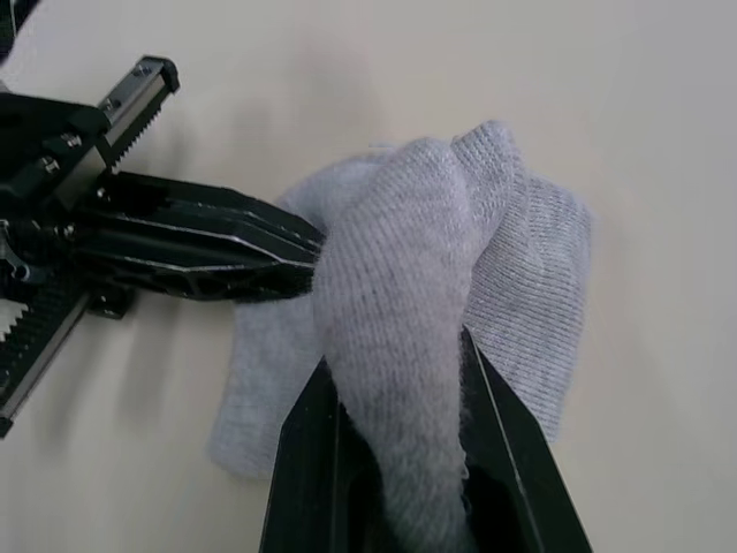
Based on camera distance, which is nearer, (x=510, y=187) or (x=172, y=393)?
(x=510, y=187)

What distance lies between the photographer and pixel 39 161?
11.4 centimetres

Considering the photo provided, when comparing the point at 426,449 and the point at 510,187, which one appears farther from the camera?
the point at 510,187

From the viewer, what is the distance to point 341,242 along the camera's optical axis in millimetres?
68

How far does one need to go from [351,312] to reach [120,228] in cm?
9.5

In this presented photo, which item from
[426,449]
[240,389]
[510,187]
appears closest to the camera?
[426,449]

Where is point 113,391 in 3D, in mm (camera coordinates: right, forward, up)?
(-85, 149, -40)

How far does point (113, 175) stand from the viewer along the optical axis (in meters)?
0.137

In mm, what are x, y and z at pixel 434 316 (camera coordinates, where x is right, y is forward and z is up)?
(9, 63, -7)

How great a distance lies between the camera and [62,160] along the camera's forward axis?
117 millimetres

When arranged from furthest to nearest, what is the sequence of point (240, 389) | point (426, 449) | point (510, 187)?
point (240, 389) > point (510, 187) > point (426, 449)

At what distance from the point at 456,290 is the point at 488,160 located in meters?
0.036

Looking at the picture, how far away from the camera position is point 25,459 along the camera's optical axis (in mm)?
147

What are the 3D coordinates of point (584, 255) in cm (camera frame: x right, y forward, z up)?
(5.5, 11.6, 0.4)

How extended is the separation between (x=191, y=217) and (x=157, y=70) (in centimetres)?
5.3

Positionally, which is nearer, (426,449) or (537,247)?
(426,449)

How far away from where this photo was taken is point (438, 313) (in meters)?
0.064

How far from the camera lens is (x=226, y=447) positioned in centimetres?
12.6

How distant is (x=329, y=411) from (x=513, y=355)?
0.174 feet

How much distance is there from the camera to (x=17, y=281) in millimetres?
127

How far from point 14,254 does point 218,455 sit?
0.079 meters

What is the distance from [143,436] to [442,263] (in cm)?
11.8

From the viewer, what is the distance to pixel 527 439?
61mm
